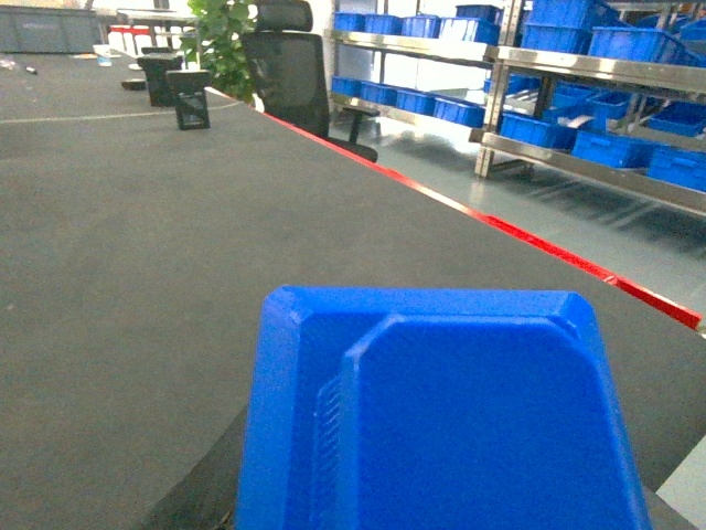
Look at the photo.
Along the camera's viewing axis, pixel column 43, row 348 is 16 inches out.
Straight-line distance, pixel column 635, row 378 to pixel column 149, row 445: 17 inches.
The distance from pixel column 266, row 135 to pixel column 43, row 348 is 32 inches.
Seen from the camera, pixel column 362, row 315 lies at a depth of 3 inches.
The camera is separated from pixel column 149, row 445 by 13 inches.
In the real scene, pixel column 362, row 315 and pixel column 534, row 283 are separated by 21 inches, point to point.
